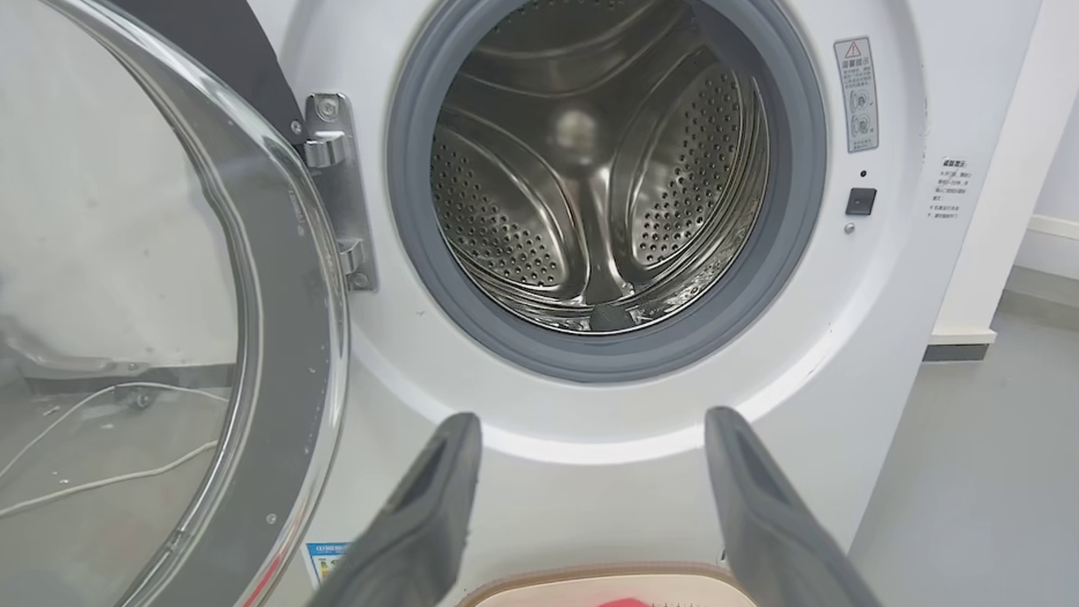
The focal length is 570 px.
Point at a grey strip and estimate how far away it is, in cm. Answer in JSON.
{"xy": [855, 91], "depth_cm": 42.6}
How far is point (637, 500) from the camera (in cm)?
58.6
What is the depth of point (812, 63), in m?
0.41
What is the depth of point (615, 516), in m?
0.59
